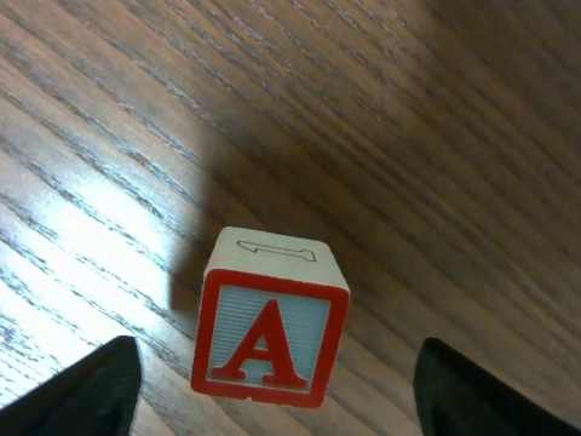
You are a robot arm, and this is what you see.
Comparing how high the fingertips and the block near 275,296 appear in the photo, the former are lower.
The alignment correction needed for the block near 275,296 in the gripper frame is 0.1cm to the right and 2.3cm up.
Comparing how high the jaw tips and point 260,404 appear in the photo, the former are higher.
